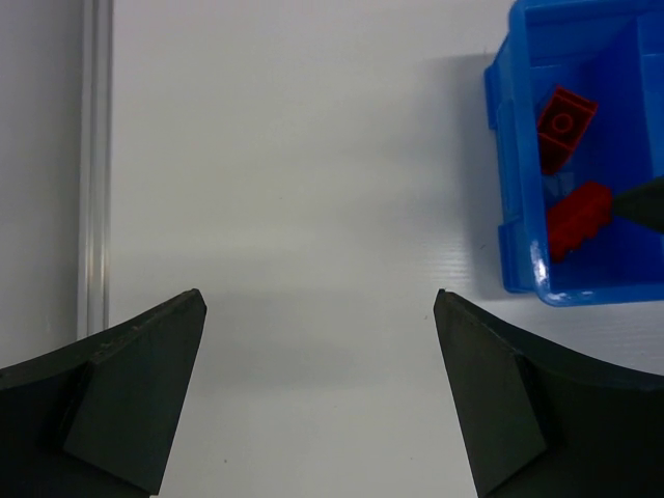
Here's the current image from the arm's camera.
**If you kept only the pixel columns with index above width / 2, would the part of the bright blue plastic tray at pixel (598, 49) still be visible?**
Yes

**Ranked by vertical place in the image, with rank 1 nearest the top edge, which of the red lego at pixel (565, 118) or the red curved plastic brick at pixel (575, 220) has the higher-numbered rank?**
The red curved plastic brick

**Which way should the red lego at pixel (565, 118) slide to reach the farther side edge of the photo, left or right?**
Left

